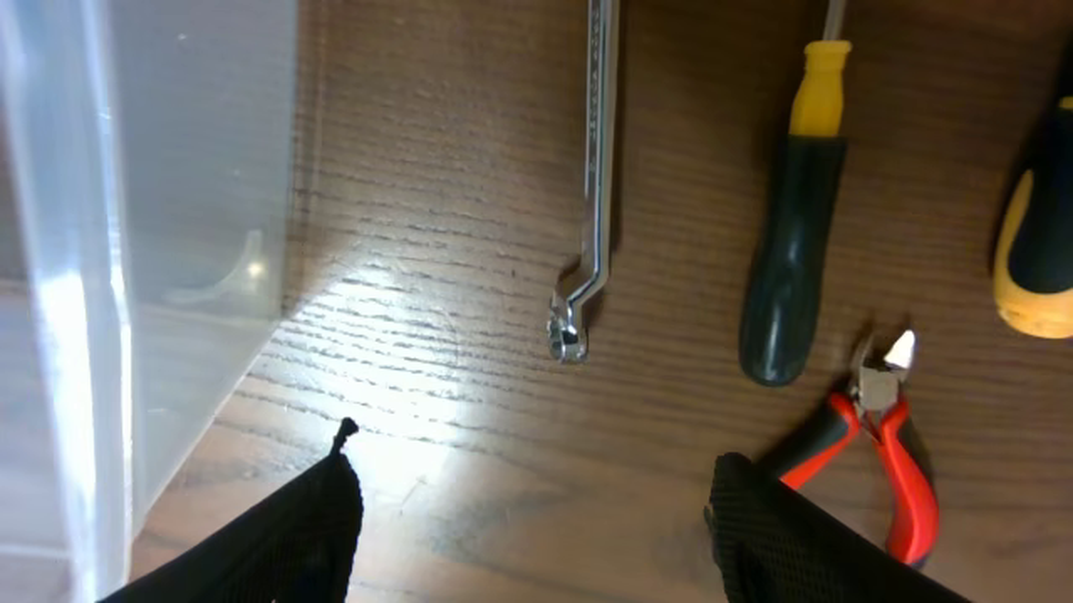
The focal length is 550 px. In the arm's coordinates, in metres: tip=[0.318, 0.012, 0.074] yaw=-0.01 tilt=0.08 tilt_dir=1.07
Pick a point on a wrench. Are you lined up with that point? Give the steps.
Wrench: pixel (582, 283)
Going straight down, the gripper lands at: (522, 309)
Gap right in the image ~ 0.019 m
Gap up in the image ~ 0.011 m
Image right, in the arm's axes = (cos(yaw), sin(yaw)) = (cos(-0.01), sin(-0.01)) = (1.000, -0.010)
Image up, in the arm's axes = (-sin(yaw), cos(yaw)) = (0.010, 1.000)
Move = gap right * image right + gap up * image up = 0.019 * (1.000, -0.010) + 0.011 * (0.010, 1.000) = (0.019, 0.011) m
Goal = tip + move = (0.318, 0.012) + (0.019, 0.011) = (0.337, 0.023) m
Length of the move = sqrt(0.019**2 + 0.011**2) = 0.022 m
Lined up (within 0.02 m)? 0.022 >= 0.02, so no
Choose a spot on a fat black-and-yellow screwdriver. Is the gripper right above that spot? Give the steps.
Fat black-and-yellow screwdriver: pixel (780, 310)
Going straight down, the gripper lands at: (522, 309)
Gap right in the image ~ 0.076 m
Gap up in the image ~ 0.008 m
Image right, in the arm's axes = (cos(yaw), sin(yaw)) = (cos(-0.01), sin(-0.01)) = (1.000, -0.010)
Image up, in the arm's axes = (-sin(yaw), cos(yaw)) = (0.010, 1.000)
Move = gap right * image right + gap up * image up = 0.076 * (1.000, -0.010) + 0.008 * (0.010, 1.000) = (0.076, 0.007) m
Goal = tip + move = (0.318, 0.012) + (0.076, 0.007) = (0.394, 0.019) m
Length of the move = sqrt(0.076**2 + 0.007**2) = 0.076 m
Lined up (within 0.02 m)? 0.076 >= 0.02, so no
